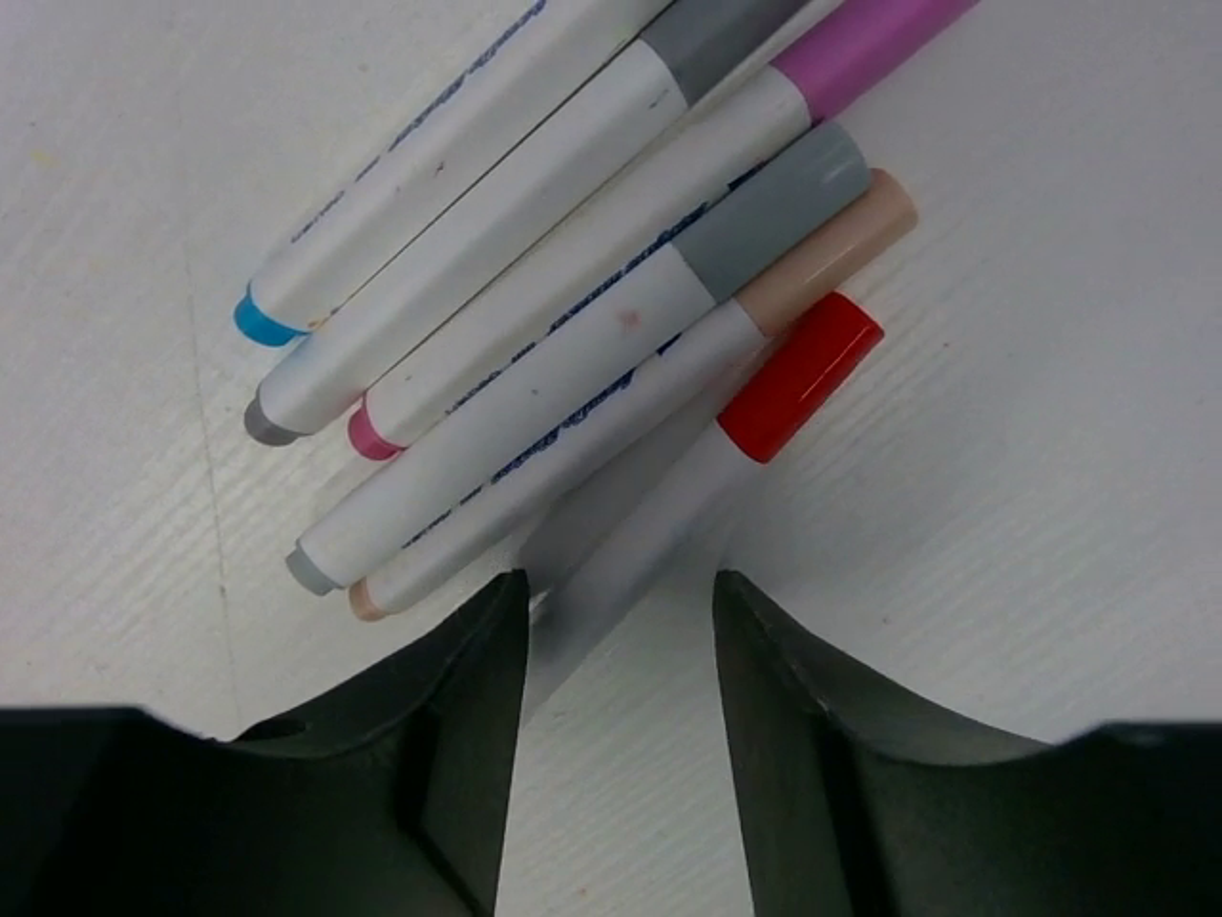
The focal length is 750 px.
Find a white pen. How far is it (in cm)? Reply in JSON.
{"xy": [697, 39], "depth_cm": 11.4}
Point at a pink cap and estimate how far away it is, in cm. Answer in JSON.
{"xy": [363, 438], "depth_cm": 13.5}
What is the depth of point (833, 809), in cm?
6.8
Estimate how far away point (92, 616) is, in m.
0.158
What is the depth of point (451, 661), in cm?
9.4
